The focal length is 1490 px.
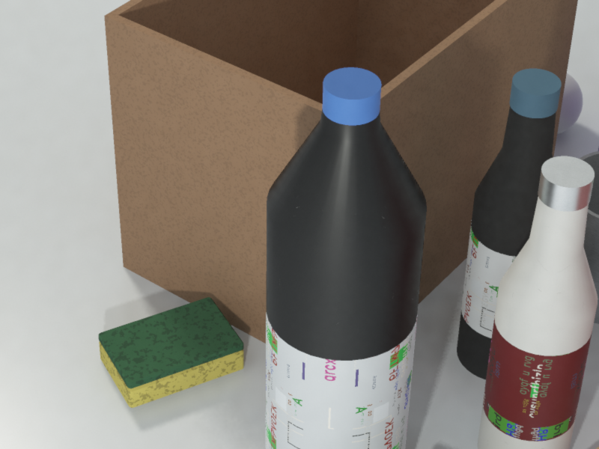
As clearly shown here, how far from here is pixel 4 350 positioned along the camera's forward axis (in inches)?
41.45

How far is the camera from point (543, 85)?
35.87 inches

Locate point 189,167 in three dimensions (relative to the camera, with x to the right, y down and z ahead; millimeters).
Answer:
(-75, -39, 1013)

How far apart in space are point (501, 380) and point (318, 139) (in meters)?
0.233

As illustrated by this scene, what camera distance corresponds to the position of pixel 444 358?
1054 mm

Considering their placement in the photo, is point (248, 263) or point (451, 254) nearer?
point (248, 263)

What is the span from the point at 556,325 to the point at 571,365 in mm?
39

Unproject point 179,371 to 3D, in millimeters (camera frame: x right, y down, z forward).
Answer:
(-82, 100, 1010)

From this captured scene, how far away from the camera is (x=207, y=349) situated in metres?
1.020

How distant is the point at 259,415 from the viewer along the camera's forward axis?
1.008m

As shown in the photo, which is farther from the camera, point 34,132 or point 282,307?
point 34,132

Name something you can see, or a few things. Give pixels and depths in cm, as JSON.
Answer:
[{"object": "sponge", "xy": [171, 352], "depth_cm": 101.8}]

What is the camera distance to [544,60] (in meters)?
1.110

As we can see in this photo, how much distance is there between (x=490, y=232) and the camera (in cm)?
96.1

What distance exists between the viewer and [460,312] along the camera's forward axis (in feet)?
3.583

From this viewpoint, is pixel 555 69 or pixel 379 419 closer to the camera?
pixel 379 419

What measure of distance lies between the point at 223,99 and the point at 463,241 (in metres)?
0.257

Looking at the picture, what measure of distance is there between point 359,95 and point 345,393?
0.185 meters
